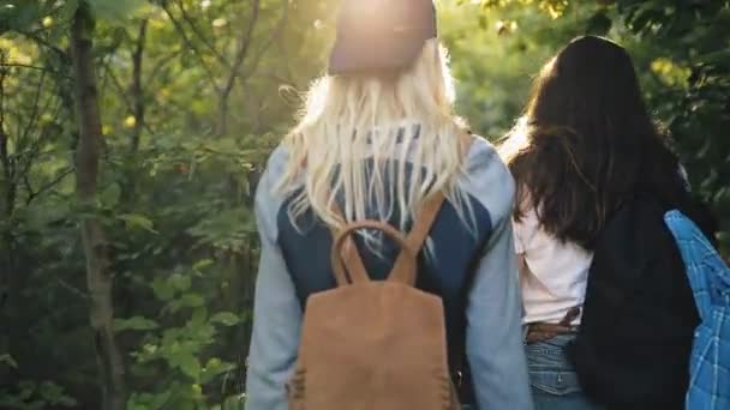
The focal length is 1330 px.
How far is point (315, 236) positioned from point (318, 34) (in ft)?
11.0

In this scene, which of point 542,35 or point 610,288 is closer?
point 610,288

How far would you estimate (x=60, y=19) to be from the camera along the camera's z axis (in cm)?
381

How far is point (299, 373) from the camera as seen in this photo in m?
2.87

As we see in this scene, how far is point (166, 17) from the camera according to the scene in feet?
20.0

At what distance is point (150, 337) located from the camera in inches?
206

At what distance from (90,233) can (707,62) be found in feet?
7.92

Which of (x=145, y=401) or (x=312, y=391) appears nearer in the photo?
(x=312, y=391)

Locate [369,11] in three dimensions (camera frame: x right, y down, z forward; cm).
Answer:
(1, -45, 305)

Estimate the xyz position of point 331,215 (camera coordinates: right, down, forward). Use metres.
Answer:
(-0.07, 0.02, 2.89)

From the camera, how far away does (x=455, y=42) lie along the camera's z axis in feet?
34.9

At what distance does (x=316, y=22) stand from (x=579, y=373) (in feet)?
9.27

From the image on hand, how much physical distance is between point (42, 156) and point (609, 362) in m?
2.47

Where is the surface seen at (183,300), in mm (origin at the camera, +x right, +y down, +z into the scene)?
(-647, 340, 4727)

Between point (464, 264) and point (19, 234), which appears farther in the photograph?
point (19, 234)

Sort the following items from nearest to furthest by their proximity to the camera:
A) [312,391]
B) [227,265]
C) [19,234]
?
1. [312,391]
2. [19,234]
3. [227,265]

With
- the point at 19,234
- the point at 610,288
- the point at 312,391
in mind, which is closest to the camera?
the point at 312,391

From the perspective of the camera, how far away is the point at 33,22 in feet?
12.7

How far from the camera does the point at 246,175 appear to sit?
15.8ft

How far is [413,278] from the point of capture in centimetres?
284

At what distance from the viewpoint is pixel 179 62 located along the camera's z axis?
250 inches

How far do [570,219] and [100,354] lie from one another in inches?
75.9

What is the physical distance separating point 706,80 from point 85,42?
257cm
